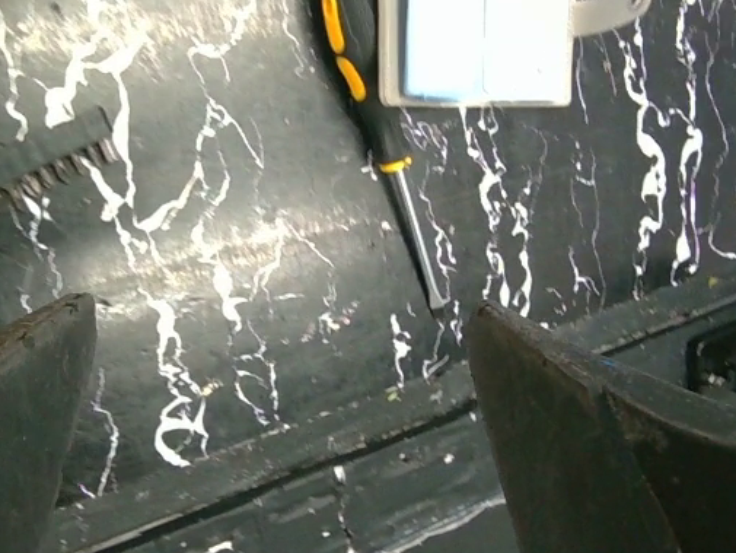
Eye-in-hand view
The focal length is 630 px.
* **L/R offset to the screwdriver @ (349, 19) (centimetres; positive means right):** 3
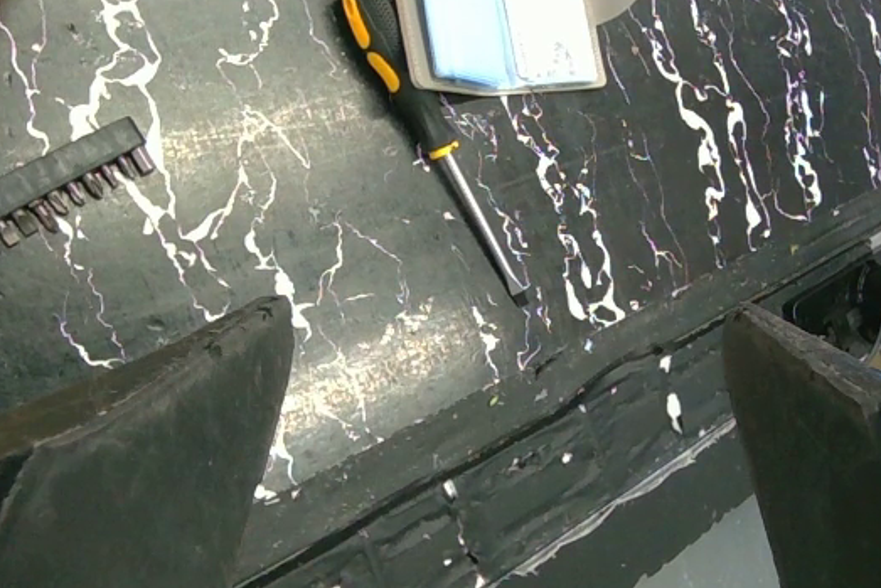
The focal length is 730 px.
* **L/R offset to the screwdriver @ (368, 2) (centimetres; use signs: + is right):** -7
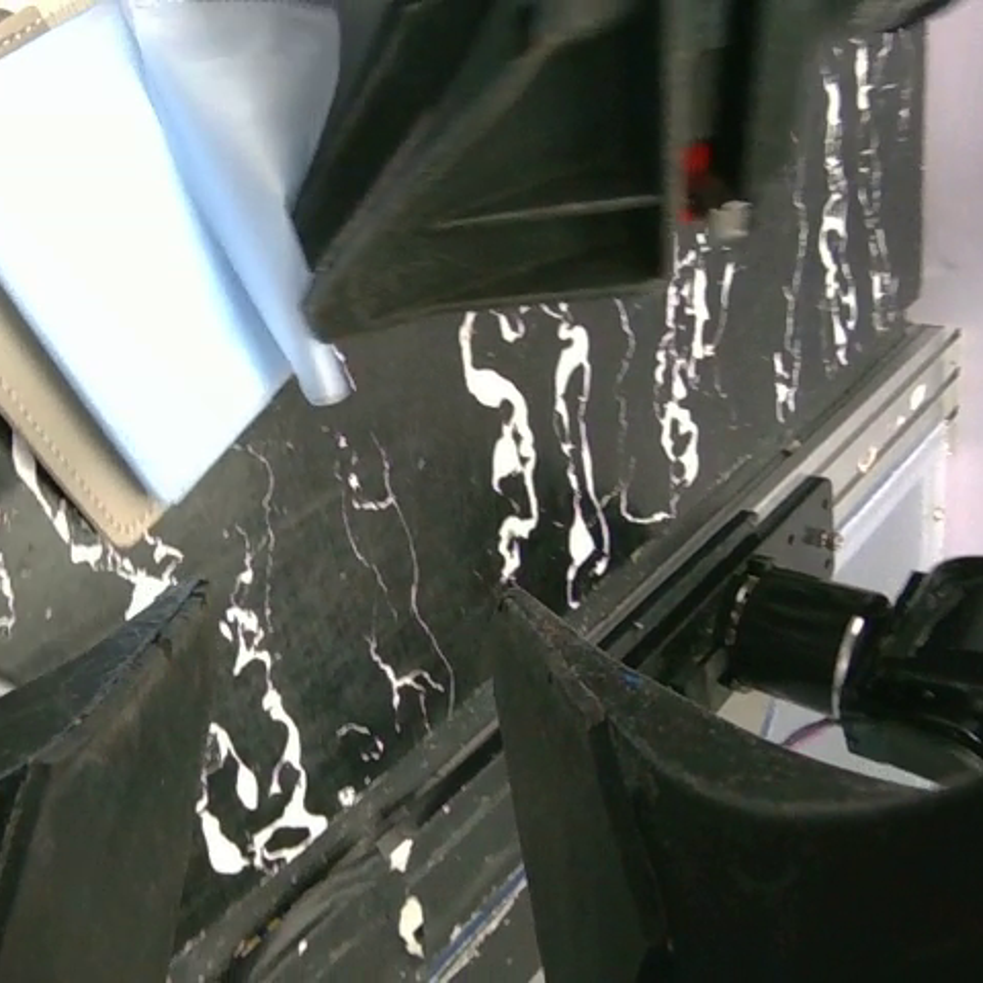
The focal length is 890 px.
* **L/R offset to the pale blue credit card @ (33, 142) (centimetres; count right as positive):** -6
